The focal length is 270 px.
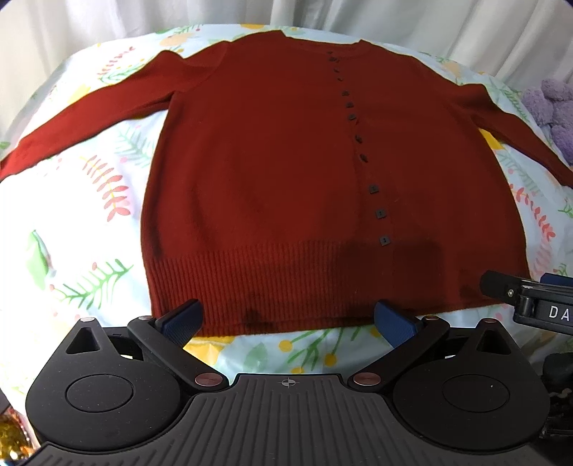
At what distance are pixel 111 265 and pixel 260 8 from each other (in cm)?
58.2

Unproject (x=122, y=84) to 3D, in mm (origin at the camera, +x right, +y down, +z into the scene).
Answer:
(-274, -254, 331)

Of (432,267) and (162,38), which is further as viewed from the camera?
(162,38)

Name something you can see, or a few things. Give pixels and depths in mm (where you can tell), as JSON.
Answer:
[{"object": "floral sheet", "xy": [71, 222], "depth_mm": 228}, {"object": "dark red buttoned cardigan", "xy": [279, 186], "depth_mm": 255}, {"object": "purple plush toy", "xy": [555, 111]}]

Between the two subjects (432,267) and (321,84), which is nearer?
(432,267)

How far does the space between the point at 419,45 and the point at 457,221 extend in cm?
54.0

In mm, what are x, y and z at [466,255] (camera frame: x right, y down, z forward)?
(190, 20, 236)

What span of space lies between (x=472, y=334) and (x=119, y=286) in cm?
25.7

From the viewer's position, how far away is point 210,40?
397 millimetres

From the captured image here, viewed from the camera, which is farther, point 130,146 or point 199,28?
point 199,28

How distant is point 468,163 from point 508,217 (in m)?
0.091

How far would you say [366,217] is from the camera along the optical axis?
0.809 ft

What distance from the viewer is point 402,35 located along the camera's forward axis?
468 millimetres

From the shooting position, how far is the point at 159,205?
9.50 inches

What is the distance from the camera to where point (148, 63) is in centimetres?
32.4

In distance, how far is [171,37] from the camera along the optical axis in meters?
0.409

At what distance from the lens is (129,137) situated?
280mm

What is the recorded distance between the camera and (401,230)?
9.60 inches
